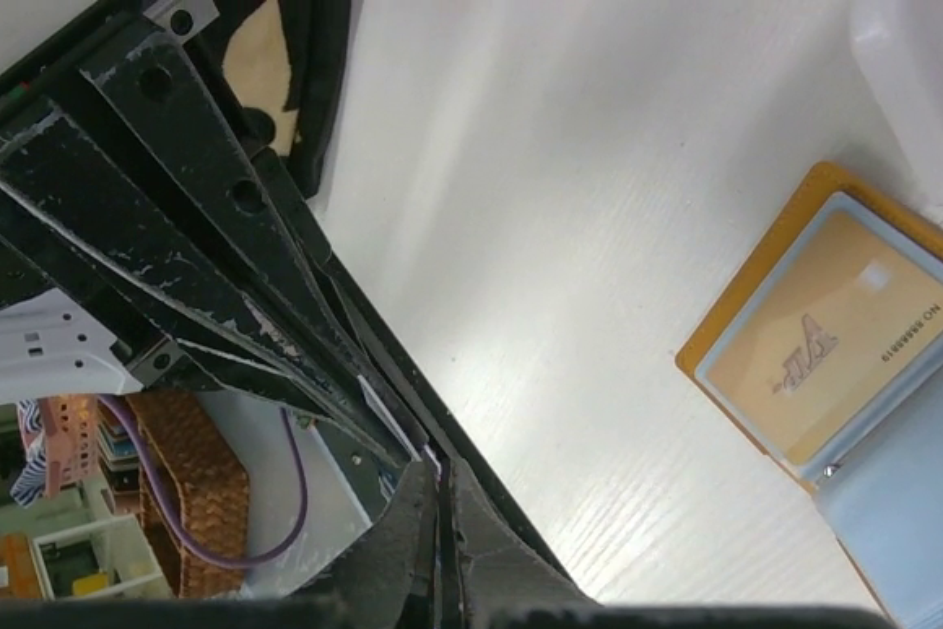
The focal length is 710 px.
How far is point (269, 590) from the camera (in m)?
0.819
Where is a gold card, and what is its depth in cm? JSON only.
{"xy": [852, 312], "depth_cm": 24.9}
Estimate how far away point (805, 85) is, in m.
0.256
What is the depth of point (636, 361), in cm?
34.1
